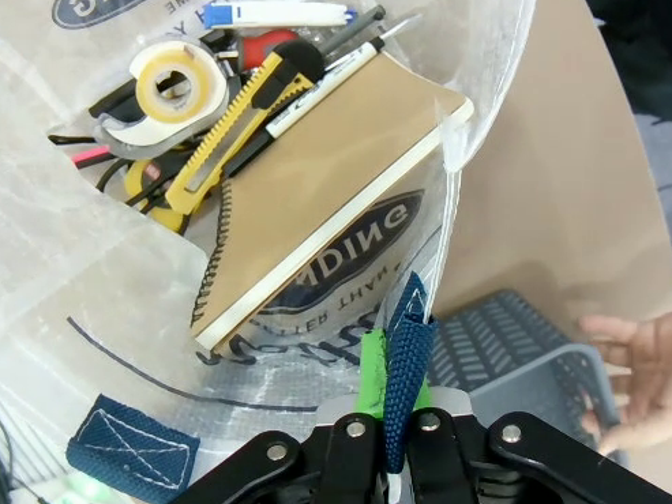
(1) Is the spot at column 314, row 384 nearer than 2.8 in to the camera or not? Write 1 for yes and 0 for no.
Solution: 0
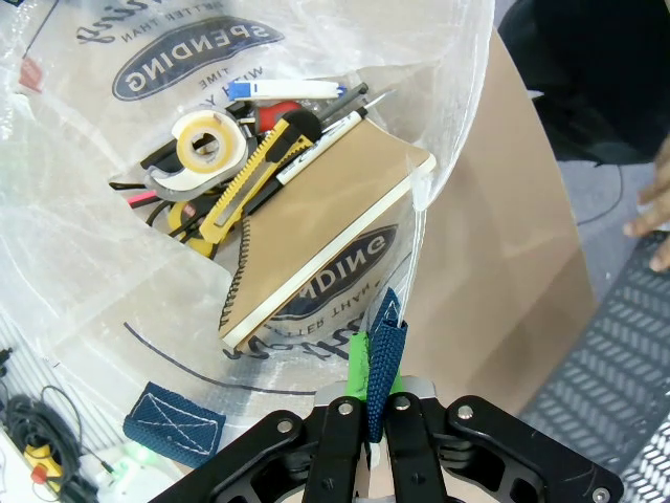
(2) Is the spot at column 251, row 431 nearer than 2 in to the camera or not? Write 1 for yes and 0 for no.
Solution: 0
